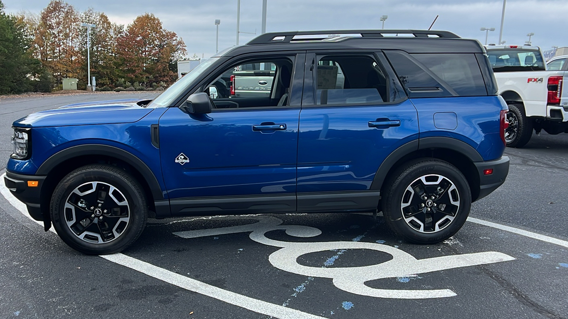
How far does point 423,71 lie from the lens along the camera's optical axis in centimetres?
465

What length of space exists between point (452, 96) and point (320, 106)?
1.24 m

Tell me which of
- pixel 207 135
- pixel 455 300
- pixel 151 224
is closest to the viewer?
pixel 455 300

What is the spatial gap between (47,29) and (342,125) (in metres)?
69.7

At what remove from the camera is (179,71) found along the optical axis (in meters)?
42.2

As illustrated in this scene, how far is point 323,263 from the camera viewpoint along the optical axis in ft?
13.8

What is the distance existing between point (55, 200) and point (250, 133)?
1747mm

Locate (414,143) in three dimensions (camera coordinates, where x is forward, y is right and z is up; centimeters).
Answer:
(451, 117, 14)

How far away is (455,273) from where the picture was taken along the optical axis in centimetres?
405

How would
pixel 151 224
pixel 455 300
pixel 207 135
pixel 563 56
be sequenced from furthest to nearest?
pixel 563 56 → pixel 151 224 → pixel 207 135 → pixel 455 300

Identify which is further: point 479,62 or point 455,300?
point 479,62

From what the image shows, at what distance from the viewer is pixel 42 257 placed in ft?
14.1

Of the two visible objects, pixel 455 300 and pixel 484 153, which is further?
pixel 484 153

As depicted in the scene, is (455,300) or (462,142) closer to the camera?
(455,300)

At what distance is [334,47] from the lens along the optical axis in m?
4.58

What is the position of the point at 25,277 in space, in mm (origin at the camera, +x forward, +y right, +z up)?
(3847, -2022, -923)

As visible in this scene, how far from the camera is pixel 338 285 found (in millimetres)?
3771

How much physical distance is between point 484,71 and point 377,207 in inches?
63.9

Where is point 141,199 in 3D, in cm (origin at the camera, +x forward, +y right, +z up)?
(430, -123, -35)

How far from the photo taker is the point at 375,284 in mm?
3786

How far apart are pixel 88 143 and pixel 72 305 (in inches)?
54.7

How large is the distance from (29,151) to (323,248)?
106 inches

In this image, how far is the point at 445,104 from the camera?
181 inches
